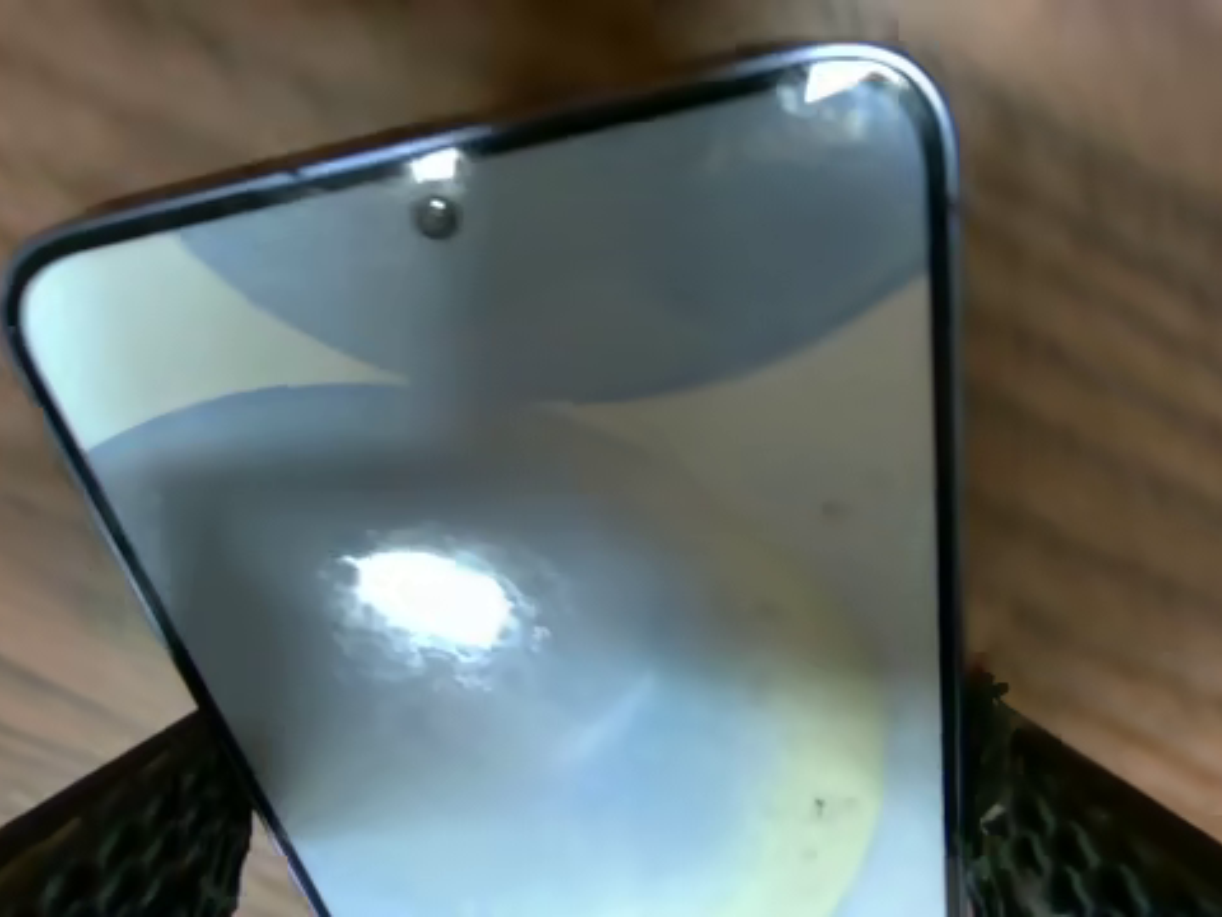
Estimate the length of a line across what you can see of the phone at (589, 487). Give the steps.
True span ≈ 7.9 cm
Opposite edges: (92, 501), (955, 478)
Span in pixels = sqrt((955 - 92)^2 + (501 - 478)^2) = 863 px
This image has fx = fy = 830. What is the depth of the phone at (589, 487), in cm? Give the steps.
Distance from the camera = focal length * true span / span in pixels = 830 * 7.9 / 863 = 7.6 cm
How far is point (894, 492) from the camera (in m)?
0.073
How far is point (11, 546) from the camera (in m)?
0.084
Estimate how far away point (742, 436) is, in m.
0.071
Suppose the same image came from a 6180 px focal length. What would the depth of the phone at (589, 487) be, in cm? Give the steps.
Distance from the camera = focal length * true span / span in pixels = 6180 * 7.9 / 863 = 56.6 cm
